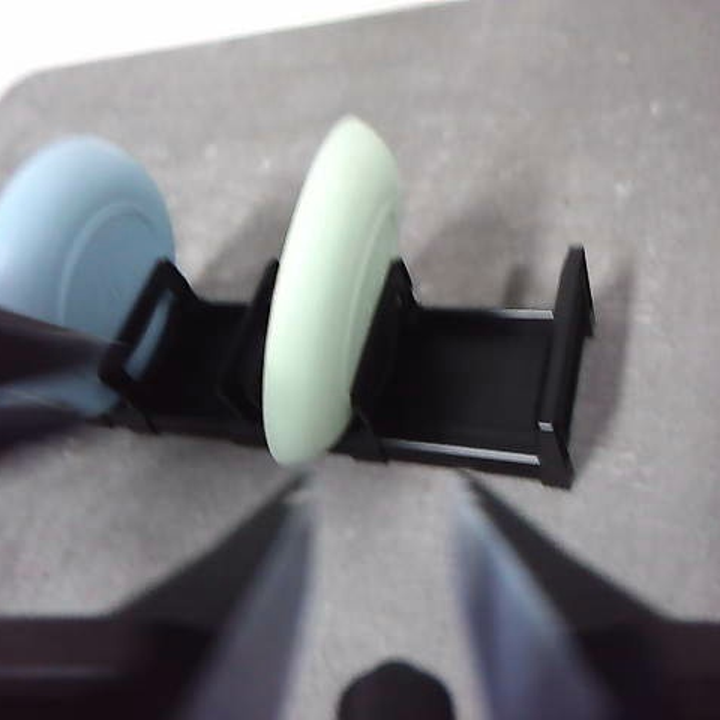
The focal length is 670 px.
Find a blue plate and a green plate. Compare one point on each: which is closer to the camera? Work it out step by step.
Blue plate: at (66, 248), depth ≈ 40.6 cm
Green plate: at (330, 293), depth ≈ 30.7 cm
Depths: 30.7 < 40.6
Closer: green plate
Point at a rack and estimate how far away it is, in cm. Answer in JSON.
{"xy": [486, 377], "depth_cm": 44.5}
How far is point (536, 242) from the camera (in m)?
0.499
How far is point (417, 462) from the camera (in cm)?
43.4
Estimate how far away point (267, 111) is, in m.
0.708
